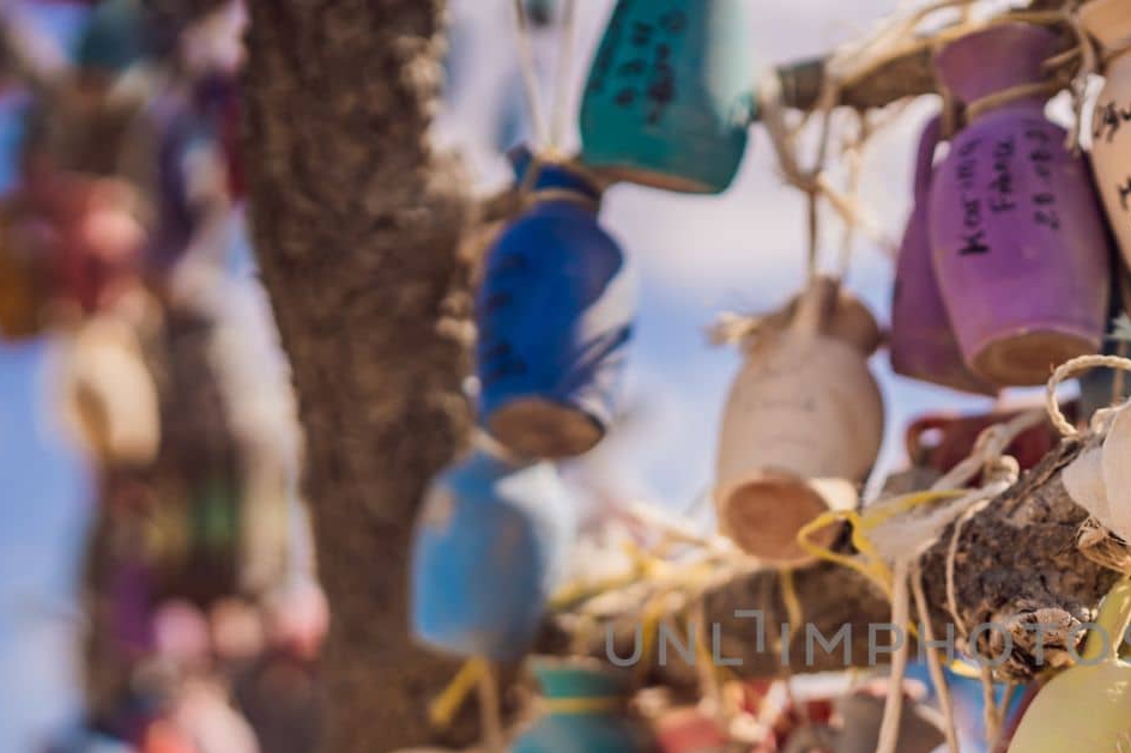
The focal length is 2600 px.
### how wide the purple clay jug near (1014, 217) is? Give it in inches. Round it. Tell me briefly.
About 2 inches.

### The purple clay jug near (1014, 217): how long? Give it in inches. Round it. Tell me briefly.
Roughly 4 inches at its longest.

